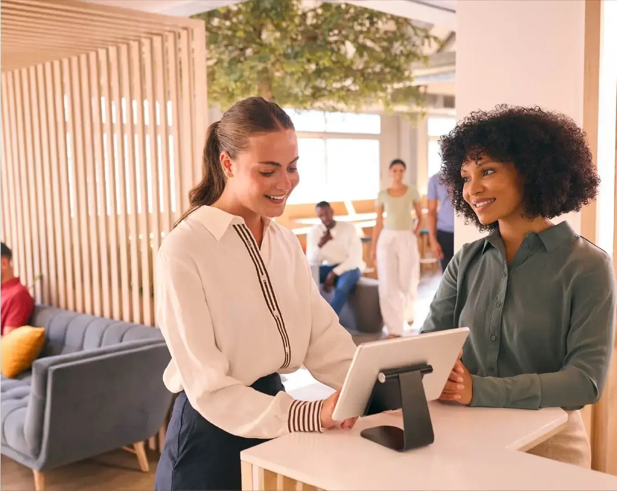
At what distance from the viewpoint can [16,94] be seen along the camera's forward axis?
5.14m

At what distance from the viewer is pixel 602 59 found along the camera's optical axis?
263cm

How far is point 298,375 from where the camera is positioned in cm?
564

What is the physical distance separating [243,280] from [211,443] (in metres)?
0.42

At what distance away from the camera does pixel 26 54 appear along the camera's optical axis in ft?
14.9

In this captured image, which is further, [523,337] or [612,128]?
[612,128]

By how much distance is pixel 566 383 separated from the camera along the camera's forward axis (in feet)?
5.53

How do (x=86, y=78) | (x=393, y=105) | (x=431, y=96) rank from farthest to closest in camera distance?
1. (x=431, y=96)
2. (x=393, y=105)
3. (x=86, y=78)

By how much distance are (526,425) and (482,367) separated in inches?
10.9

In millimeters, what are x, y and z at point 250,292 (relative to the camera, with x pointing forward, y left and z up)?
(1684, 143, -116)

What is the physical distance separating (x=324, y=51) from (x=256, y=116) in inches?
187

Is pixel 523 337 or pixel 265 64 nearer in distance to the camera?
pixel 523 337

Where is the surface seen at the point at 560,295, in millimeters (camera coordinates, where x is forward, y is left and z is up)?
(1762, -650, -130)

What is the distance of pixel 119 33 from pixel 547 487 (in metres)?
3.56

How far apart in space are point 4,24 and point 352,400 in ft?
10.5

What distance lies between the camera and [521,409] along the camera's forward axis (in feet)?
5.63

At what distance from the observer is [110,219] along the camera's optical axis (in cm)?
447

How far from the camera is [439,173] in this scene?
2.26 meters

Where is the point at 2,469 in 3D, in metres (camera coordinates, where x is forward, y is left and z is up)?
(4.04, 1.81, -1.33)

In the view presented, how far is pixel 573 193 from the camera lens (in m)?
1.92

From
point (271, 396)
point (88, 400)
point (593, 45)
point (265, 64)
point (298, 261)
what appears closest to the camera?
point (271, 396)

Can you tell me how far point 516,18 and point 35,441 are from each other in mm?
3013
